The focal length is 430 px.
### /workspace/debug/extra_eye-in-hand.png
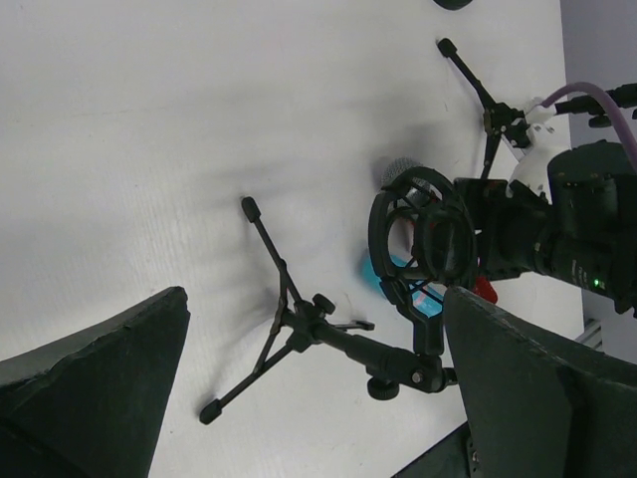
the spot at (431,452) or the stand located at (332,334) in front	The stand located at (332,334).
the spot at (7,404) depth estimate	62 mm.
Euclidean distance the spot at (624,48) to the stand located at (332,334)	650 mm.
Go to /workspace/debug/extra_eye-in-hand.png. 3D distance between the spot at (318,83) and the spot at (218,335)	257 mm.
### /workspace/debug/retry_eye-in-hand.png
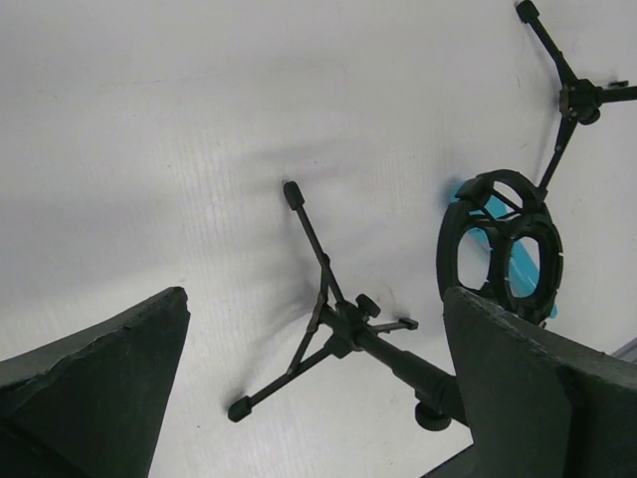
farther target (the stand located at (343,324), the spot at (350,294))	The spot at (350,294).
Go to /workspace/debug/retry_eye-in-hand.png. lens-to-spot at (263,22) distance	319 mm.
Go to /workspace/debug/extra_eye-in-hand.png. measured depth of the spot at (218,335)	381 mm.
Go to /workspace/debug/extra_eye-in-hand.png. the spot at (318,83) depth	425 mm.
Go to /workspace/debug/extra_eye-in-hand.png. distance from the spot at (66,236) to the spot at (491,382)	309 mm.
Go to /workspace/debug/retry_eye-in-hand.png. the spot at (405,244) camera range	417 mm.
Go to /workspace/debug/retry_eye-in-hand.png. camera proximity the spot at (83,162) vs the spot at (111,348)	The spot at (111,348).
